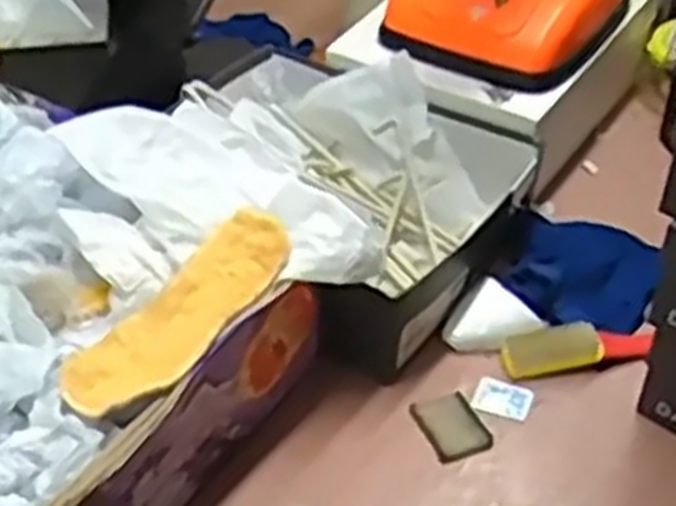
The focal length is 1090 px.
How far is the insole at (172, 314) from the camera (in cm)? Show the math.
Opposite edges: (75, 411), (284, 227)
True size ≈ 19.2 cm
Size in the image = sqrt((284 - 75)^2 + (411 - 227)^2) = 278 px
Depth = focal length * true size / size in the image = 1090 * 19.2 / 278 = 75.3 cm
